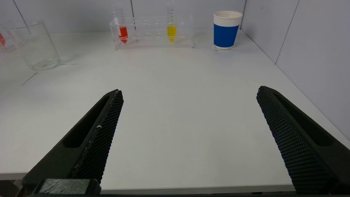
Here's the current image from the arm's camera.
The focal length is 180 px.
What distance is there between the counter at (175,90) and point (300,159), in meters?

0.30 m

I'm trying to tell which is farther from the camera, point (244,18) or point (213,80).

Point (244,18)

Say the depth of point (1,137). Measure in meters.

0.27 m

What's the distance to point (122,80) from the camera position, in meters?

0.40 m

For this image, determine the depth of the counter at (175,90). Measure in meters.

0.36 m

Work out how far point (274,72) is from the camera's viewpoint. Measure in meters.

0.42 m

camera to point (293,45) distance pls
Measure in meters.

0.38 m

